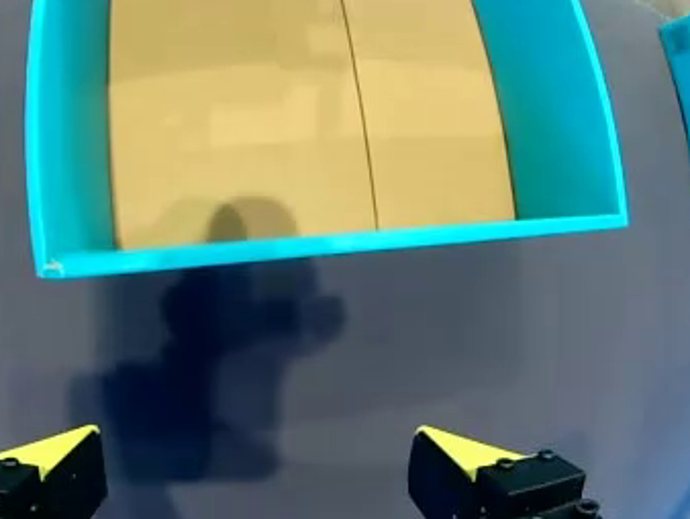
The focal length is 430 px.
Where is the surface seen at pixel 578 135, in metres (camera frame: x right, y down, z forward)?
(0.187, -0.095, 0.294)

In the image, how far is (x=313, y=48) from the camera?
1.119ft

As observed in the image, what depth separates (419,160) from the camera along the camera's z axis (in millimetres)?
366

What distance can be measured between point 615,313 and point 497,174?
0.24m

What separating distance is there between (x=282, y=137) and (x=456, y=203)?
0.16m

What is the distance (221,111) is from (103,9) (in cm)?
14.3

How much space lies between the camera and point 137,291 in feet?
1.03

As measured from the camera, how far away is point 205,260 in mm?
192

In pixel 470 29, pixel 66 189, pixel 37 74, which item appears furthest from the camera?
pixel 470 29

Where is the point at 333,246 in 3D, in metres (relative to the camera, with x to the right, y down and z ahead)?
(-0.005, -0.006, 0.207)

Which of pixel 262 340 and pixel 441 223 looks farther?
pixel 441 223

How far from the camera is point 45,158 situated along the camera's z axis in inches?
6.99

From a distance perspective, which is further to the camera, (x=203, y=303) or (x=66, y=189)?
(x=203, y=303)

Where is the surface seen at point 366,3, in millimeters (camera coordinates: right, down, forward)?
(30, -237, 353)

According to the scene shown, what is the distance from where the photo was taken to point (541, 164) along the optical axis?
13.61 inches

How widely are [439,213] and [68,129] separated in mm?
296

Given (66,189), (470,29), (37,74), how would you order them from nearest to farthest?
(37,74) < (66,189) < (470,29)

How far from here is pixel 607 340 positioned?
44.3 centimetres

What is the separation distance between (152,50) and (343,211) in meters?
0.21

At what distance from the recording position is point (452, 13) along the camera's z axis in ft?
1.24

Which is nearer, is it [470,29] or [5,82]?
[5,82]

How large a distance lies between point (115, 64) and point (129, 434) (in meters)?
0.32

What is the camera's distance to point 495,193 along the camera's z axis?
0.39 m
